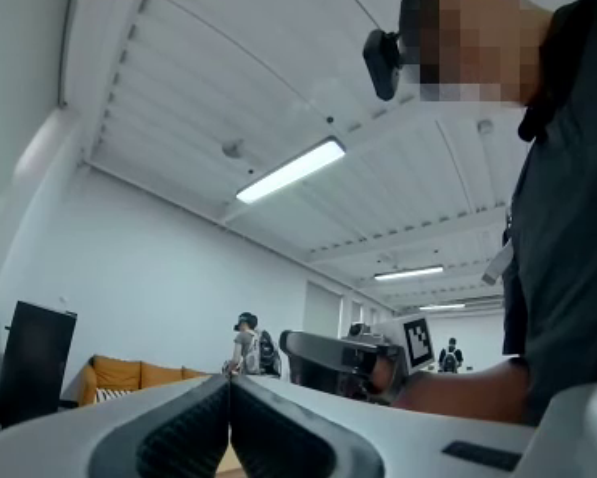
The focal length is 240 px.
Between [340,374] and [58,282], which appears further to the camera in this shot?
[58,282]

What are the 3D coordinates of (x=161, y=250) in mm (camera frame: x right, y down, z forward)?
(-1637, 122, 2616)

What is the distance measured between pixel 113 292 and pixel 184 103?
2.07m

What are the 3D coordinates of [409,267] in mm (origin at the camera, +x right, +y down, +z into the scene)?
(2052, 502, 4510)

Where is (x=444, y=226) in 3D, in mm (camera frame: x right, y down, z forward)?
(1909, -182, 3131)

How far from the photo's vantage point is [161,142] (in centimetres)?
215.7

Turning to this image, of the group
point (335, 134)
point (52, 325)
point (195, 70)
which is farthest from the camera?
point (335, 134)

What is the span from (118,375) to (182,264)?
1.52 m

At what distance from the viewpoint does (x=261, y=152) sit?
2.35 metres

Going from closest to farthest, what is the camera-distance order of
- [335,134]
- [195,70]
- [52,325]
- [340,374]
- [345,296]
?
[340,374], [52,325], [195,70], [335,134], [345,296]

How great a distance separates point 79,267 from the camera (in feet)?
6.05

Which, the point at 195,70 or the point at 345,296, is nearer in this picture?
the point at 195,70

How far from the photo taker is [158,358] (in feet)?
7.43

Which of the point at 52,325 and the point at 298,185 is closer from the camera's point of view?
the point at 52,325

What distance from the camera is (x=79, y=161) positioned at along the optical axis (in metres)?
1.97

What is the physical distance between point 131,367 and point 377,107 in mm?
3325

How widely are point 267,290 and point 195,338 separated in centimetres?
140.8

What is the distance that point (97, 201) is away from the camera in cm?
212.8

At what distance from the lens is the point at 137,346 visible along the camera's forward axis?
2119mm

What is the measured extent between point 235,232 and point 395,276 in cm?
279.6

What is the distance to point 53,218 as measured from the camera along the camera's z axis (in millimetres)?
1722

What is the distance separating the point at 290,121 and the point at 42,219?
237.5 centimetres

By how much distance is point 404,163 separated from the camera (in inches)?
93.22
